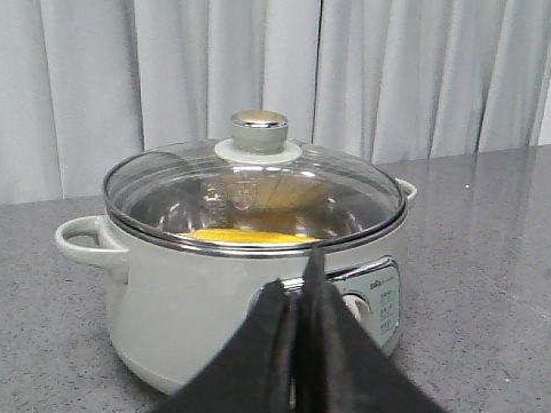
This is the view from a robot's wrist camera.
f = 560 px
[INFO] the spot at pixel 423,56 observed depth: 100.5 cm
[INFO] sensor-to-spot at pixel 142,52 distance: 79.9 cm
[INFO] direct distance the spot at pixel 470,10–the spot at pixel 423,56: 12.1 cm
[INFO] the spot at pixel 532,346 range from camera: 49.3 cm
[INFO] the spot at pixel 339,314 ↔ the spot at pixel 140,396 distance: 37.2 cm
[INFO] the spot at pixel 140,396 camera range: 43.5 cm
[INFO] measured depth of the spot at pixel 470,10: 100.5 cm
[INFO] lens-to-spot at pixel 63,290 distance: 58.9 cm
